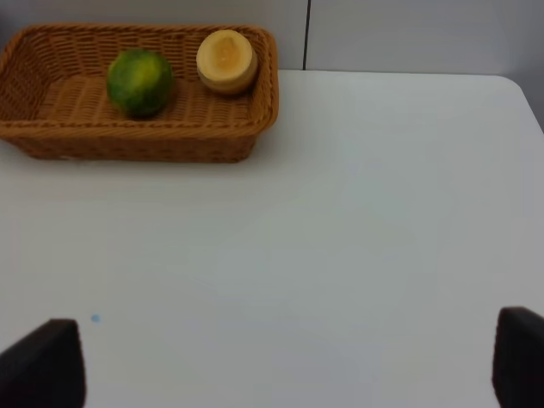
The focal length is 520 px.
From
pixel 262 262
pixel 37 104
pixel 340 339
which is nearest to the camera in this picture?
pixel 340 339

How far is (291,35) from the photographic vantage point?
24.49 inches

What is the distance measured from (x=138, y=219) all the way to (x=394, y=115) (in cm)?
30.9

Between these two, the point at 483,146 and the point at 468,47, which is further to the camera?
the point at 468,47

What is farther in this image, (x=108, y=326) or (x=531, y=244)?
(x=531, y=244)

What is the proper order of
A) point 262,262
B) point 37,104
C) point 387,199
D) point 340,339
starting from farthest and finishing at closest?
point 37,104
point 387,199
point 262,262
point 340,339

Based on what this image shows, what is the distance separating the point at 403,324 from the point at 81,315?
0.26m

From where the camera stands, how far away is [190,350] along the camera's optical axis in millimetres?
394

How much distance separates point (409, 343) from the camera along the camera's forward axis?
40.0 centimetres

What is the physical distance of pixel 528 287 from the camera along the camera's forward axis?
0.44 m

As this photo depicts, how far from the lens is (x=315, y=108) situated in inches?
23.66

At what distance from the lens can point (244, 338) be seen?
401 mm

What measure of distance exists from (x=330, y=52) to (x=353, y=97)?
0.07m

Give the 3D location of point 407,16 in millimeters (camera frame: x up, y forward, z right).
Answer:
(213, 597, 154)

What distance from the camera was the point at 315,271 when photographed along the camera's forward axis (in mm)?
445

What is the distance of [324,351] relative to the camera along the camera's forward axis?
395 mm

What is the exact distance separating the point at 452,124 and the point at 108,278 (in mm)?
399

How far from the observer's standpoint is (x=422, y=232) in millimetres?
476

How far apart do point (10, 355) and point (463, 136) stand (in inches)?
21.59

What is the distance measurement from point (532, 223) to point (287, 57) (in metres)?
0.34

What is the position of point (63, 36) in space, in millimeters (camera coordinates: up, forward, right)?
(192, 602, -240)

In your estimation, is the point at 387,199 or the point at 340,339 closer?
the point at 340,339

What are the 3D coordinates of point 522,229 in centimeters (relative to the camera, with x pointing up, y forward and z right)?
(-2.3, 48.0, 22.9)
